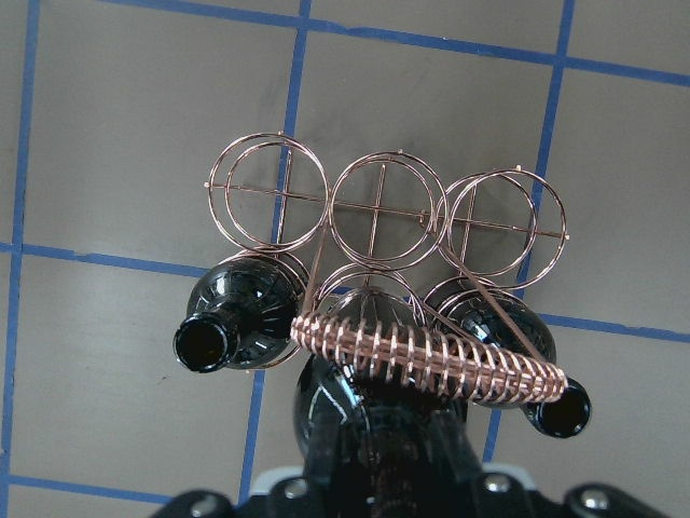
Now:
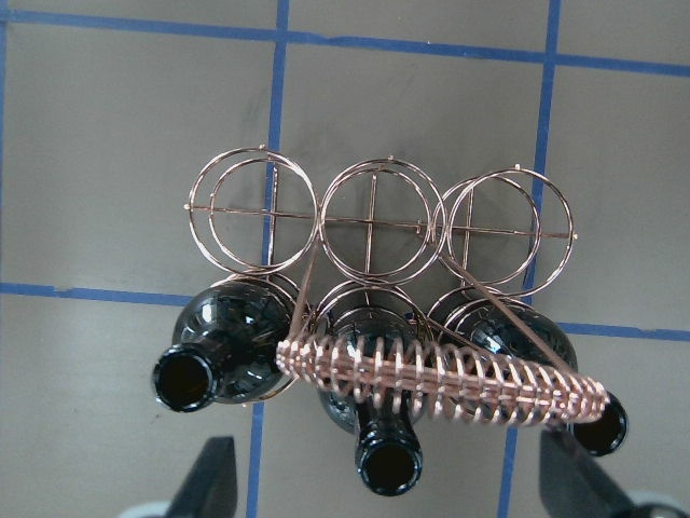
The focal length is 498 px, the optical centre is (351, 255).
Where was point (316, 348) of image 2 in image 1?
[325, 324]
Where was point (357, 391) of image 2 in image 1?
[356, 362]
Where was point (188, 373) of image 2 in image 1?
[206, 339]
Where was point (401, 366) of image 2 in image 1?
[395, 345]
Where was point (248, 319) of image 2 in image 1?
[258, 294]
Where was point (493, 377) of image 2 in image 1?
[472, 359]
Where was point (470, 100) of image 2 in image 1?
[480, 98]
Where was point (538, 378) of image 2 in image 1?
[510, 363]
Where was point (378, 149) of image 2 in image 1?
[389, 139]
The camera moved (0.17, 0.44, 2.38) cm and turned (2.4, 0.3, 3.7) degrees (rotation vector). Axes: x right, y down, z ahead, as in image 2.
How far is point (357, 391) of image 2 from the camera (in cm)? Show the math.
Match in image 1: (356, 362)
Lens distortion: small
Corrected for the turn = (356, 362) rotated by (-2.4, -0.3, -3.7) degrees = (361, 384)
Shift in y = 384 − 391 = -7 px, too small to triangulate
Depth ≈ 13.8 cm
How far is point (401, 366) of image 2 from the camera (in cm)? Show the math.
Match in image 1: (395, 345)
Lens distortion: small
Corrected for the turn = (395, 345) rotated by (-2.4, -0.3, -3.7) degrees = (399, 364)
Shift in x = 399 − 401 = -2 px, too small to triangulate
Depth ≈ 13.8 cm
